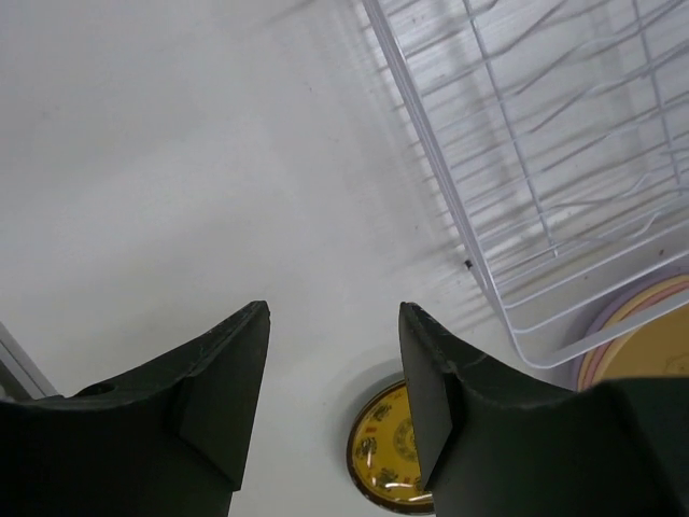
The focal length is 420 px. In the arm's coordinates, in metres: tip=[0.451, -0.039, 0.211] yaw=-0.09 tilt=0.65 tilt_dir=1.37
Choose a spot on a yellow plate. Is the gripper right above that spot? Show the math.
Yellow plate: at (381, 447)
Spot straight below the gripper: (321, 227)
Error right in the image ~ 0.050 m
Error up in the image ~ -0.204 m
Image right, in the arm's axes = (cos(yaw), sin(yaw)) = (cos(-0.09), sin(-0.09)) = (0.996, -0.090)
Image up, in the arm's axes = (-sin(yaw), cos(yaw)) = (0.090, 0.996)
Move = error right * image right + error up * image up = 0.050 * (0.996, -0.090) + (-0.204) * (0.090, 0.996) = (0.031, -0.208) m
New position = tip + move = (0.451, -0.039) + (0.031, -0.208) = (0.482, -0.247) m
Length of the move = sqrt(0.031**2 + (-0.208)**2) = 0.210 m
Lined up (within 0.02 m)? 0.210 >= 0.02, so no
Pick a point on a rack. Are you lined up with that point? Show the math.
Rack: at (546, 107)
Spot straight below the gripper: (321, 227)
Error right in the image ~ 0.176 m
Error up in the image ~ 0.091 m
Image right, in the arm's axes = (cos(yaw), sin(yaw)) = (cos(-0.09), sin(-0.09)) = (0.996, -0.090)
Image up, in the arm's axes = (-sin(yaw), cos(yaw)) = (0.090, 0.996)
Move = error right * image right + error up * image up = 0.176 * (0.996, -0.090) + 0.091 * (0.090, 0.996) = (0.183, 0.075) m
New position = tip + move = (0.451, -0.039) + (0.183, 0.075) = (0.634, 0.036) m
Length of the move = sqrt(0.183**2 + 0.075**2) = 0.198 m
Lined up (within 0.02 m)? 0.198 >= 0.02, so no
